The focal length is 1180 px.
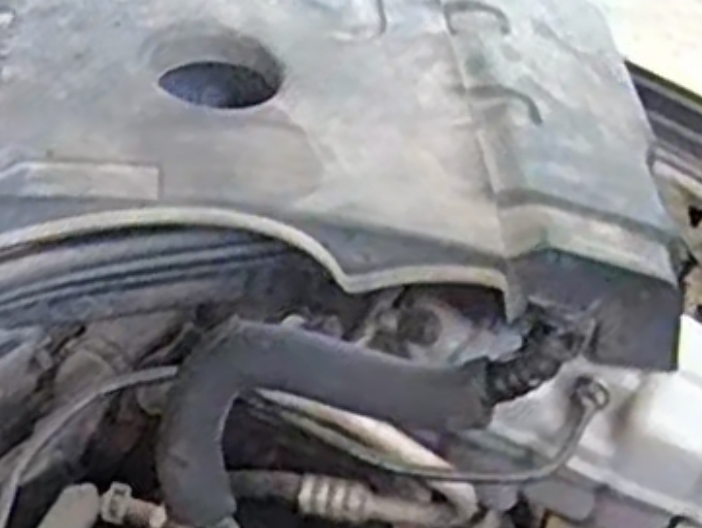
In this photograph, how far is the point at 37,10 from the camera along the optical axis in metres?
0.751

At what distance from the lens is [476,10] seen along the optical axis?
857 mm

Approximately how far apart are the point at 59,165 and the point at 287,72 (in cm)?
17.2

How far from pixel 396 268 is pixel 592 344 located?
15.7cm

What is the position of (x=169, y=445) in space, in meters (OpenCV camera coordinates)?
(-0.088, 0.088, 0.571)

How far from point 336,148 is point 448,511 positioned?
0.794ft

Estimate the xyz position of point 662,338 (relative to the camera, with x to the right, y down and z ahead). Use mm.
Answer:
(192, 46, 750)

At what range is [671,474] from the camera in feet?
2.371

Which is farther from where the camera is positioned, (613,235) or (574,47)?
(574,47)

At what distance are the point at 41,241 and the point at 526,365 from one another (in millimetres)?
266

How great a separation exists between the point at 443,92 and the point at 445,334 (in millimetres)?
158

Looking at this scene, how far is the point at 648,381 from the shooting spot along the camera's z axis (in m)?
0.753

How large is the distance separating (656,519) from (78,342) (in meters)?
0.390

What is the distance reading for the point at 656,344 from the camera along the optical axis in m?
0.752

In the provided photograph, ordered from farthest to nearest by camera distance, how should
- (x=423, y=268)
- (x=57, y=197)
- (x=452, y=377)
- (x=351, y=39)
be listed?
(x=351, y=39) → (x=423, y=268) → (x=57, y=197) → (x=452, y=377)

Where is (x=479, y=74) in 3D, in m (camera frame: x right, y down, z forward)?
(0.086, -0.127, 0.796)

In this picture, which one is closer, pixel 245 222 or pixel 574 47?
pixel 245 222

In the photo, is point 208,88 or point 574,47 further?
point 574,47

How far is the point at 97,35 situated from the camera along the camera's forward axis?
2.401 ft

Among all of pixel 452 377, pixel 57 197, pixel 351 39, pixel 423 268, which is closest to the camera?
pixel 452 377

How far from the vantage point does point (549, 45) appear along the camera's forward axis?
0.846 m

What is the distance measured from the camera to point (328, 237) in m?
0.656

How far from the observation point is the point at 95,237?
0.628 m
